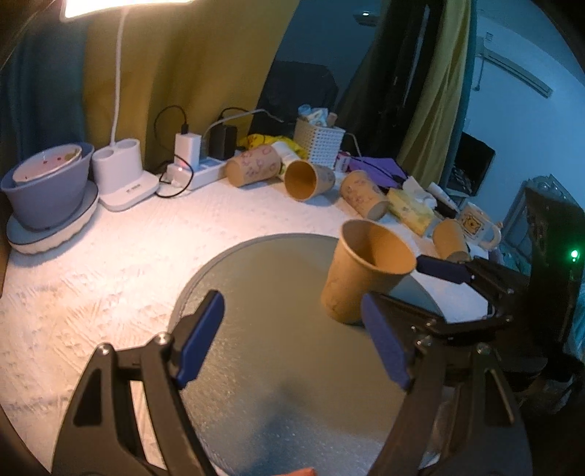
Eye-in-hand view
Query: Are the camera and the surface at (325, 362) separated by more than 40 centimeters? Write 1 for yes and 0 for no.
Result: 0
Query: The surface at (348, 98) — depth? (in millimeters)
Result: 943 millimeters
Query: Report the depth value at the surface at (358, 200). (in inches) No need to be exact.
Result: 15 inches
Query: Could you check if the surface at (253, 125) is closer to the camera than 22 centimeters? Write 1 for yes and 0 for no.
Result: 0
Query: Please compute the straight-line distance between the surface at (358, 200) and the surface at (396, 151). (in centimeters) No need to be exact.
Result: 87 centimeters
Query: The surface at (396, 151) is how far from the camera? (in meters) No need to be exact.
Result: 1.03 meters
